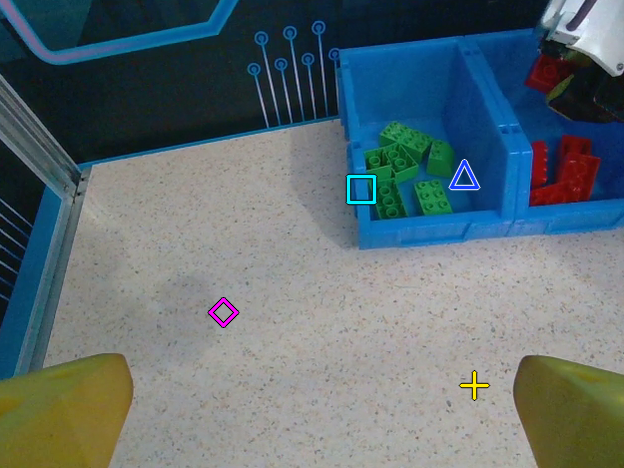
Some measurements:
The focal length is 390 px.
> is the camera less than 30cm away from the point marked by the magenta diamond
no
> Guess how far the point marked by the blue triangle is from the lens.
~47cm
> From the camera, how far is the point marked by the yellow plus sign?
~35cm
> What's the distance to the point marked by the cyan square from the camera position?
~37cm
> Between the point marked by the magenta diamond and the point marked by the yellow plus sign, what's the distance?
~26cm
